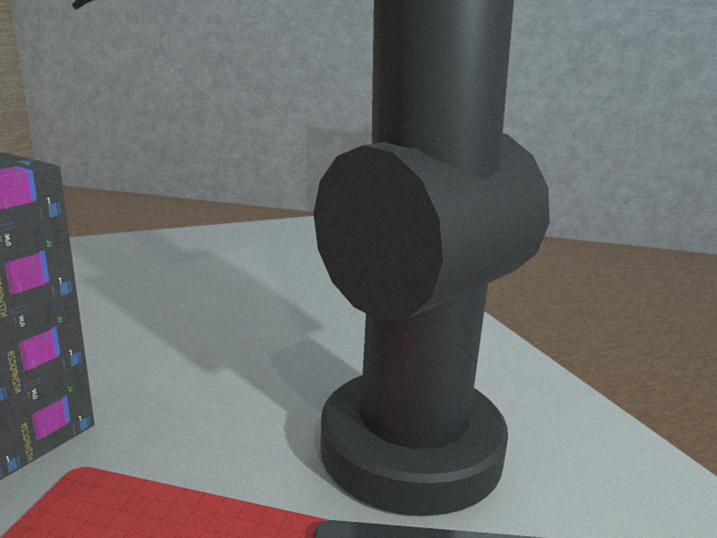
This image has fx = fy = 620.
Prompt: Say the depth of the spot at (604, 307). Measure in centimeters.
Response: 263.7

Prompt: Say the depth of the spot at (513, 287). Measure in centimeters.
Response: 279.0

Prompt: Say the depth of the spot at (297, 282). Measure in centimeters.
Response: 77.0

